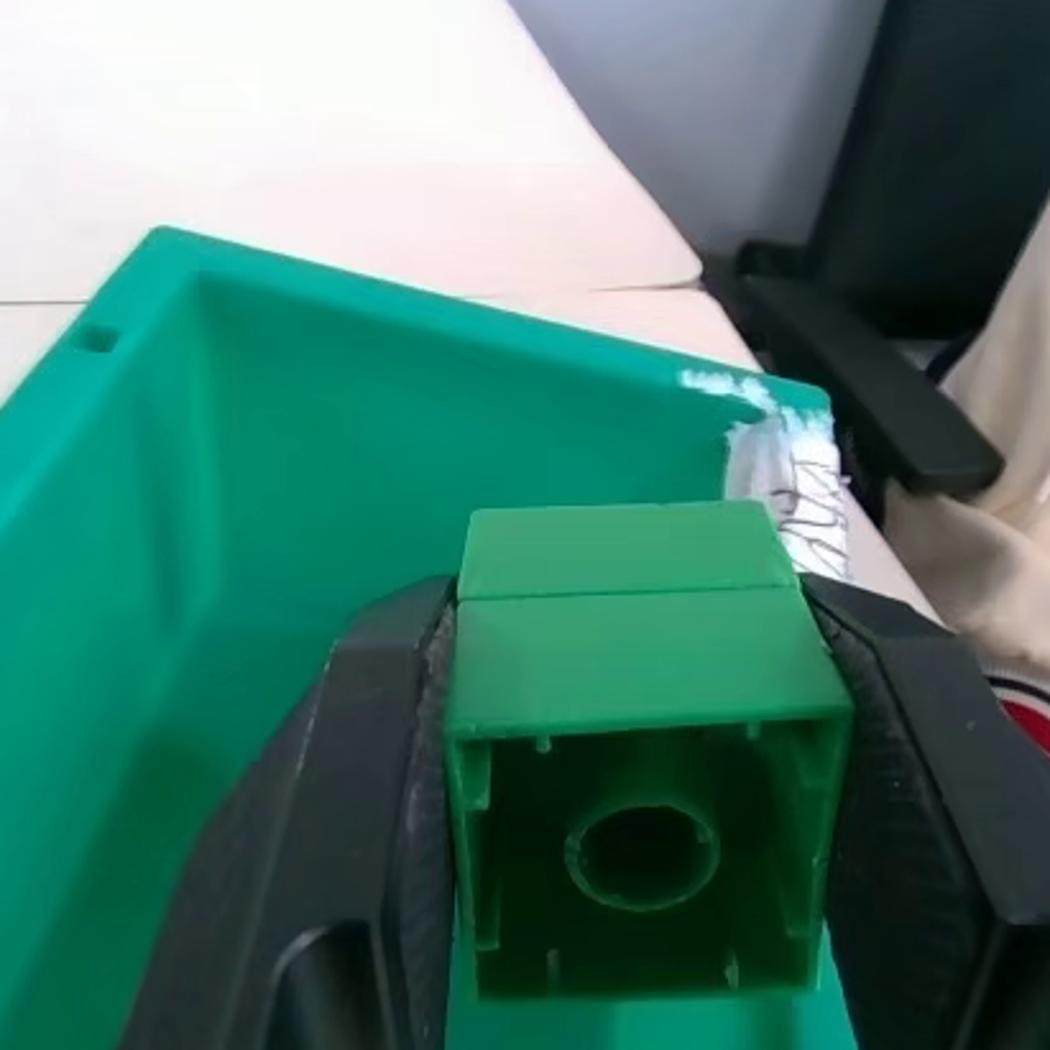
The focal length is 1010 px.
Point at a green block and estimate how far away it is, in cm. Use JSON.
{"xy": [647, 716], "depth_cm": 7.5}
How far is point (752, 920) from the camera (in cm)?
8.7
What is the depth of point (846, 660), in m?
0.08
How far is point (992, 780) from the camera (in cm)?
6.3
